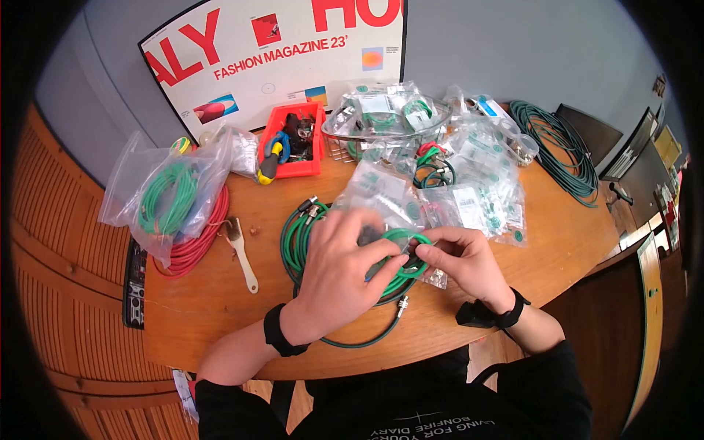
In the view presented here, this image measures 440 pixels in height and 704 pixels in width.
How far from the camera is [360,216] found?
22.6 centimetres

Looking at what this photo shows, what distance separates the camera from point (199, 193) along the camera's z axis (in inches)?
13.84

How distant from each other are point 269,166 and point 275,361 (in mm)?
334

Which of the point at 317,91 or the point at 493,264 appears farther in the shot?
the point at 317,91

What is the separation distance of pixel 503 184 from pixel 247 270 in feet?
1.753

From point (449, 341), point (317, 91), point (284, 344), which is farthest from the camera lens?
point (317, 91)

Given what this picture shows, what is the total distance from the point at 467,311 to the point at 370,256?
0.612 feet

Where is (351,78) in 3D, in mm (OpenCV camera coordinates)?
(-5, -347, 474)

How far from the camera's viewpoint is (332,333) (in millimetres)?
319

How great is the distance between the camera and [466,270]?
0.226 metres

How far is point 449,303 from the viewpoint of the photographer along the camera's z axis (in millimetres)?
329

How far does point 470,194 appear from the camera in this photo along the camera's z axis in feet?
1.275

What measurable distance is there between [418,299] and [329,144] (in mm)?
350

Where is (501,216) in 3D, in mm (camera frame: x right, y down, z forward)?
(291, -6, 373)

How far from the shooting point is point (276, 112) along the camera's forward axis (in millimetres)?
457

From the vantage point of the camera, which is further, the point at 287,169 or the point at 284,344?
the point at 287,169

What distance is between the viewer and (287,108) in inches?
18.23

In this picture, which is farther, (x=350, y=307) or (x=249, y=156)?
(x=249, y=156)

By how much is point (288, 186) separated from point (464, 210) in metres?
0.351

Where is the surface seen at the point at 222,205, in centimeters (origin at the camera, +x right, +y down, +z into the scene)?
(-26.7, -2.9, 40.6)

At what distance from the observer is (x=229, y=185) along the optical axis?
459 millimetres

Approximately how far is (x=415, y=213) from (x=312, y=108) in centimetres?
36.2

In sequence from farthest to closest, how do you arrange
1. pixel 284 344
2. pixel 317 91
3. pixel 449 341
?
pixel 317 91 → pixel 449 341 → pixel 284 344
